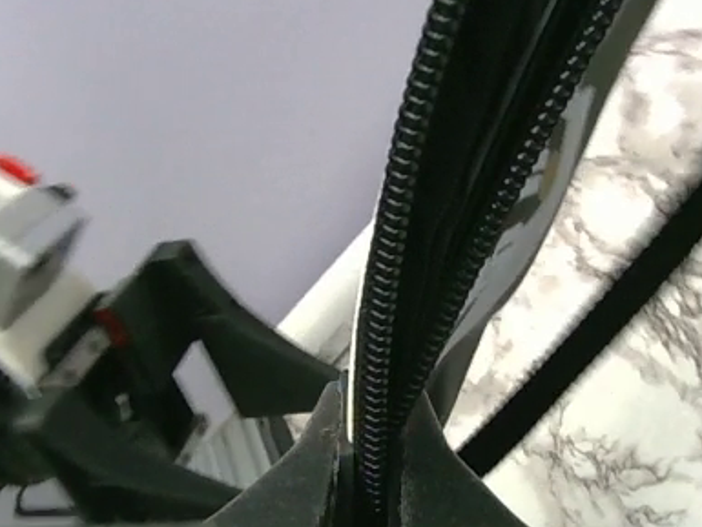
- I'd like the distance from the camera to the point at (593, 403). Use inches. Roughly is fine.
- That's 19 inches.
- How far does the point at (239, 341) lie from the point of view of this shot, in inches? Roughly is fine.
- It's roughly 14 inches from the lens.
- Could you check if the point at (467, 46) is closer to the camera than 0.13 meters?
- yes
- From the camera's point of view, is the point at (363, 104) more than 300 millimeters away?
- yes
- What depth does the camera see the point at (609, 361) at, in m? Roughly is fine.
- Its depth is about 0.49 meters.
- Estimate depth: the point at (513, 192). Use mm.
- Looks like 92 millimeters.
